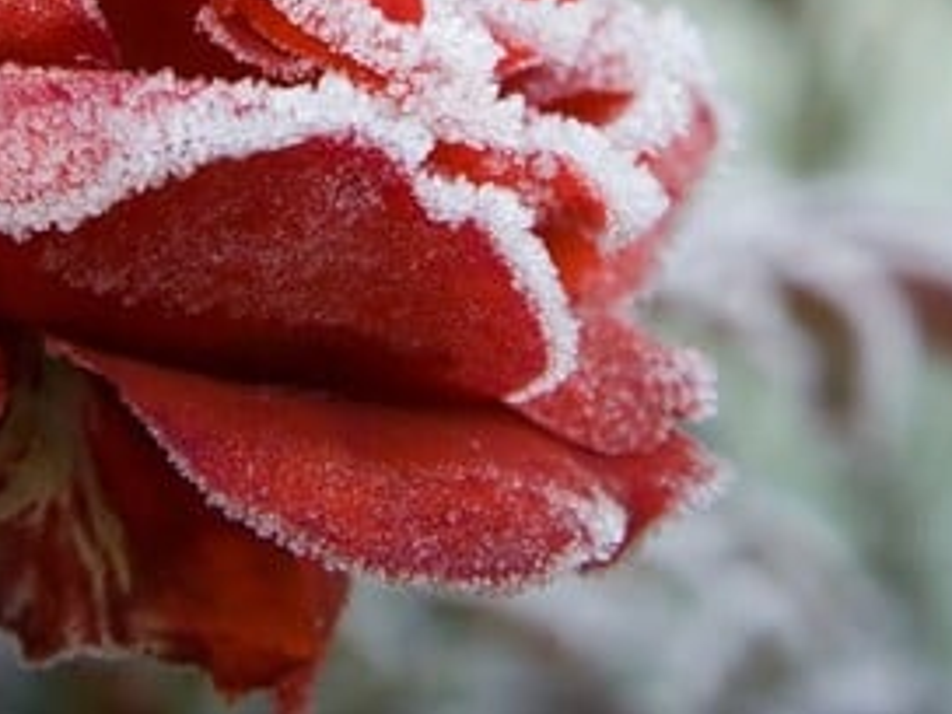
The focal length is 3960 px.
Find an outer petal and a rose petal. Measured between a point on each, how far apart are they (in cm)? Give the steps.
Outer petal: at (400, 477), depth ≈ 23.7 cm
Rose petal: at (215, 229), depth ≈ 23.5 cm
Gap across the image ≈ 1.9 cm
Depth gap = 23.7 − 23.5 = 0.2 cm
Straight-line distance = √(gap across the image² + depth gap²) = √(1.9² + 0.2²) = 1.9 cm
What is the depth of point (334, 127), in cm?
23.0
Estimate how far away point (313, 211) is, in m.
0.23
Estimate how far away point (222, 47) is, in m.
0.24
